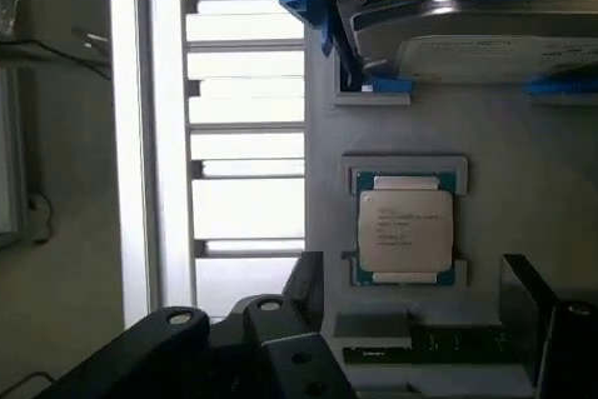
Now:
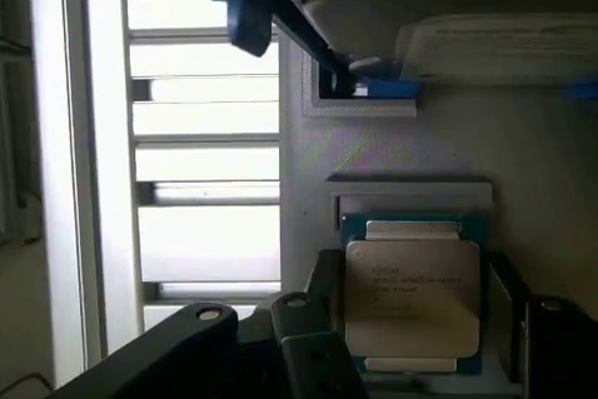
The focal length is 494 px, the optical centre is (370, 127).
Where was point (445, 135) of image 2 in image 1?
[432, 121]
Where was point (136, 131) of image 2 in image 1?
[191, 121]
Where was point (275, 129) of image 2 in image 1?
[301, 118]
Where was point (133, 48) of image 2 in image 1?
[189, 55]
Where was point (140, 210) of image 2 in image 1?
[193, 183]
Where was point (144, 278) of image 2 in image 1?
[196, 236]
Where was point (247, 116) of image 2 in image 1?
[278, 108]
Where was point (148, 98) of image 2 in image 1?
[198, 94]
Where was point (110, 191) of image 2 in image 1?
[170, 168]
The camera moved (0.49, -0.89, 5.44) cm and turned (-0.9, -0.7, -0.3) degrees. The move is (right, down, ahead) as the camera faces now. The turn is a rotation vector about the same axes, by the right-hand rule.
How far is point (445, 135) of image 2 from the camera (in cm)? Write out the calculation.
In image 1: (432, 121)
Lens distortion: small
With the camera's turn undone = (432, 121) rotated by (0.9, 0.7, 0.3) degrees = (438, 114)
Shift in y = 114 − 135 = -21 px
Pixels from centre = 114 − 127 = -13 px
Depth = (focal length × move down − pixels from centre × move ahead) / shift = (494 × (-0.89) − (-13) × 5.44) / (-21) = (-439.66 − (-70.72)) / (-21) = -368.94 / (-21) = 17.6 cm
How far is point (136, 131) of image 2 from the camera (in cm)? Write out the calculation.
In image 1: (191, 121)
Lens distortion: small
With the camera's turn undone = (191, 121) rotated by (0.9, 0.7, 0.3) degrees = (198, 112)
Shift in x = 198 − 136 = 62 px
Pixels from centre = 198 − 370 = -172 px
Depth = (focal length × move right − pixels from centre × move ahead) / shift = (494 × 0.49 − (-172) × 5.44) / 62 = (242.06 − (-935.68)) / 62 = 1177.74 / 62 = 19.0 cm
